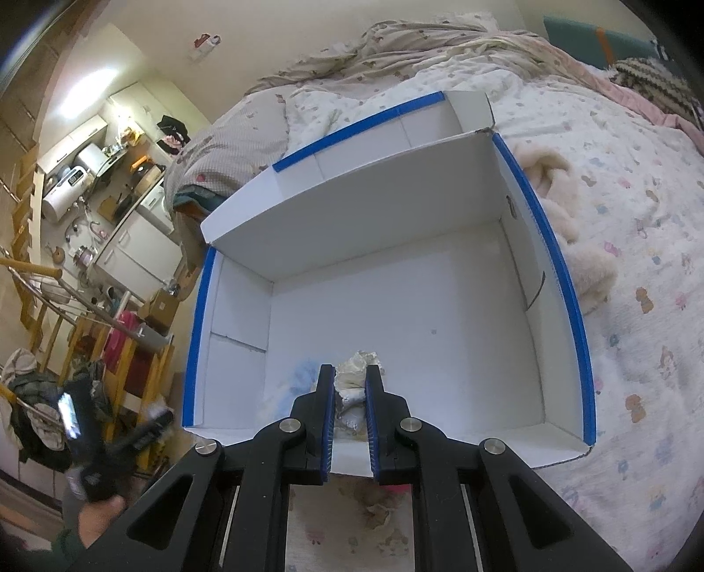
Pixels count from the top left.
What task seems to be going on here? Someone seems to be using a hand-held gripper to move a soft, crumpled item into or out of an open box.
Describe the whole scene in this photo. A black two-fingered gripper reaches over an open white box with blue edging, which sits on a bed with patterned bedding. A cluttered kitchen area and some wooden railings or furniture appear tilted on the left. A hand with another dark device is visible at the lower left.
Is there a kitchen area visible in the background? Yes, on the left.
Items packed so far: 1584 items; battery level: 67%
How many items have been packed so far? 1584 items
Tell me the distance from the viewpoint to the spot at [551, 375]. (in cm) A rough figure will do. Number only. 16
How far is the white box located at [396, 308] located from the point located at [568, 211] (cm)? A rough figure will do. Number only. 25
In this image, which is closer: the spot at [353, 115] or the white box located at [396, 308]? white box located at [396, 308]
